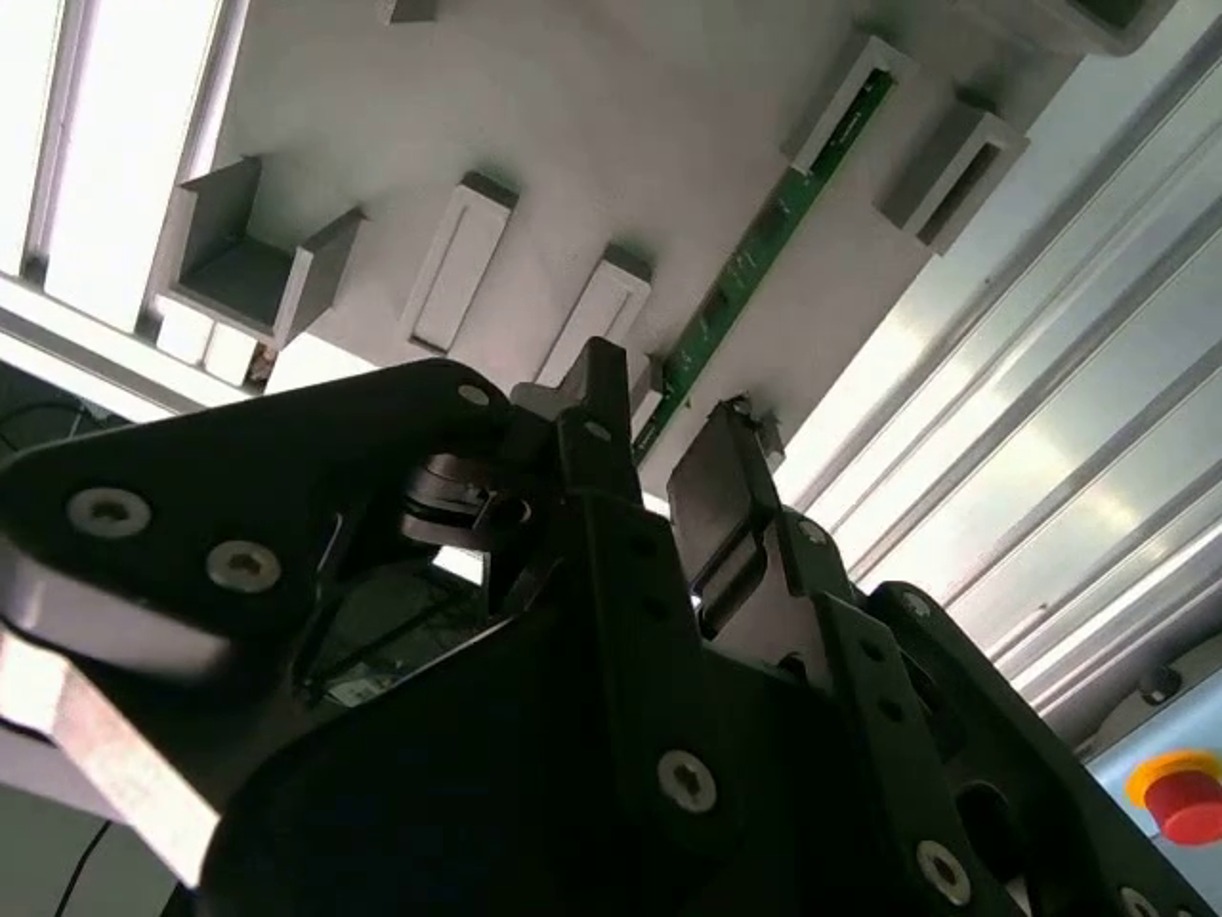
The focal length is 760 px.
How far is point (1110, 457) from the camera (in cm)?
27.4
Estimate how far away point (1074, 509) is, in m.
0.29
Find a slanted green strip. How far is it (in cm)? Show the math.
Position in the image: (795, 195)
Edge pixels: (662, 396), (878, 71)
Span in pixels = sqrt((878 - 662)**2 + (396 - 71)**2) = 390 px
Physical span ~ 10.8 cm
Depth = focal length * physical span / span in pixels = 760 * 10.8 / 390 = 21.0 cm
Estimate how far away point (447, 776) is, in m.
0.06
